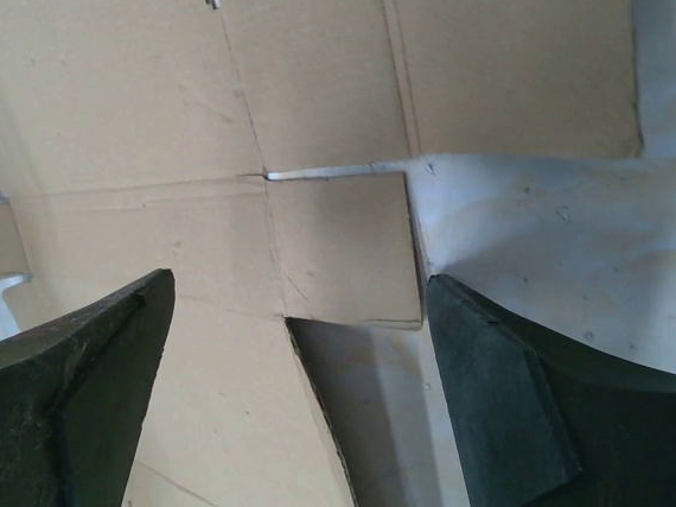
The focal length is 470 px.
Which way, and how far, should the hand shift sideways to be centered on the bare cardboard at (343, 228)? Answer: right by 16 mm
Would the bare cardboard at (343, 228) remain out ahead of the end effector after it moves 10 mm forward? (Y/N) Answer: Y
